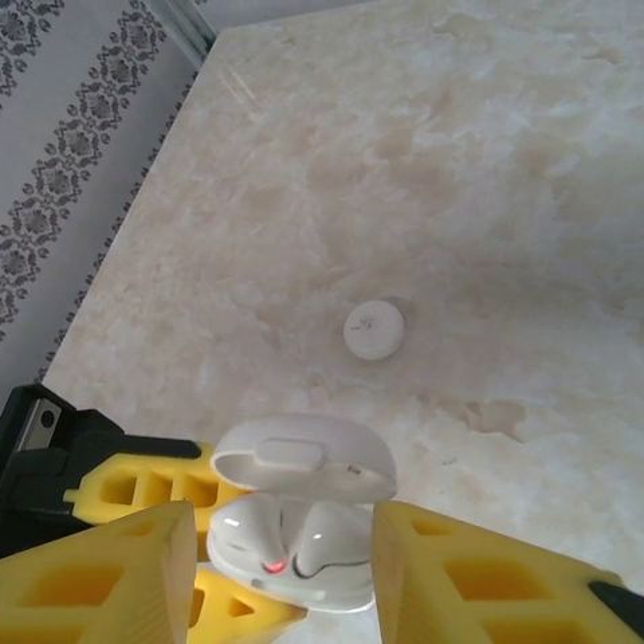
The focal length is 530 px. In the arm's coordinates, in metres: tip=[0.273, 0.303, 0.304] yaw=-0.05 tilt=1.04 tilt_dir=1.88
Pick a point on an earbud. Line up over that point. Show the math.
Earbud: pixel (336, 530)
Spot straight below the gripper: (357, 543)
Error right in the image ≈ -0.005 m
Error up in the image ≈ 0.003 m
Image right, in the arm's axes = (cos(yaw), sin(yaw)) = (cos(-0.05), sin(-0.05)) = (0.999, -0.050)
Image up, in the arm's axes = (-sin(yaw), cos(yaw)) = (0.050, 0.999)
Move = error right * image right + error up * image up = -0.005 * (0.999, -0.050) + 0.003 * (0.050, 0.999) = (-0.005, 0.003) m
New position = tip + move = (0.273, 0.303) + (-0.005, 0.003) = (0.268, 0.306) m
Distance to move = sqrt((-0.005)^2 + 0.003^2) = 0.006 m
Lined up already (within 0.02 m)? 0.006 < 0.02, so yes
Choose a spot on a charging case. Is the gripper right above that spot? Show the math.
Charging case: pixel (305, 459)
Spot straight below the gripper: (357, 543)
Error right in the image ≈ -0.006 m
Error up in the image ≈ 0.017 m
Image right, in the arm's axes = (cos(yaw), sin(yaw)) = (cos(-0.05), sin(-0.05)) = (0.999, -0.050)
Image up, in the arm's axes = (-sin(yaw), cos(yaw)) = (0.050, 0.999)
Move = error right * image right + error up * image up = -0.006 * (0.999, -0.050) + 0.017 * (0.050, 0.999) = (-0.005, 0.017) m
New position = tip + move = (0.273, 0.303) + (-0.005, 0.017) = (0.268, 0.320) m
Distance to move = sqrt((-0.005)^2 + 0.017^2) = 0.018 m
Lined up (within 0.02 m)? 0.018 < 0.02, so yes
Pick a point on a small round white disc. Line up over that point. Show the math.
Small round white disc: pixel (374, 328)
Spot straight below the gripper: (357, 543)
Error right in the image ≈ -0.073 m (measured parallel to the ground, though from here the point appears right of the landing spot)
Error up in the image ≈ 0.182 m
Image right, in the arm's axes = (cos(yaw), sin(yaw)) = (cos(-0.05), sin(-0.05)) = (0.999, -0.050)
Image up, in the arm's axes = (-sin(yaw), cos(yaw)) = (0.050, 0.999)
Move = error right * image right + error up * image up = -0.073 * (0.999, -0.050) + 0.182 * (0.050, 0.999) = (-0.064, 0.185) m
New position = tip + move = (0.273, 0.303) + (-0.064, 0.185) = (0.209, 0.488) m
Distance to move = sqrt((-0.064)^2 + 0.185^2) = 0.196 m
Lined up already (within 0.02 m)? 0.196 >= 0.02, so no
